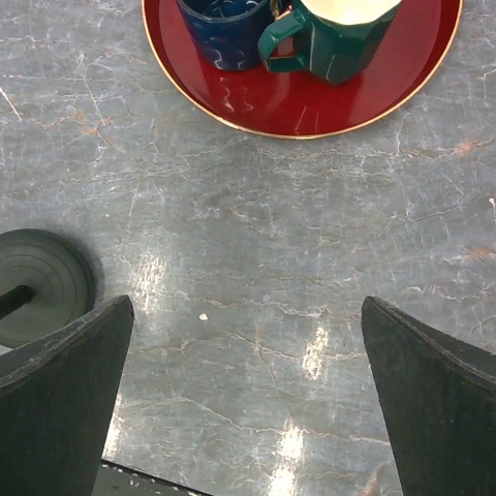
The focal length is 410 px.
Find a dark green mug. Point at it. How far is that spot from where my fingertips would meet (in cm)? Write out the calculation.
Where the fingertips would meet: pixel (246, 305), depth ≈ 14.9 cm
Dark green mug: pixel (337, 35), depth ≈ 29.0 cm
Forward = object depth − fingertip depth = 29.0 − 14.9 = 14.1 cm
Right of the fingertips ≈ 6.4 cm
Down from the fingertips ≈ -17.5 cm
Total distance = √(forward² + right² + down²) = √(14.1² + 6.4² + (-17.5)²) = 23.4 cm
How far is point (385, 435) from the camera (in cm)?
35.3
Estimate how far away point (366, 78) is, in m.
0.386
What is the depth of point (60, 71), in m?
0.411
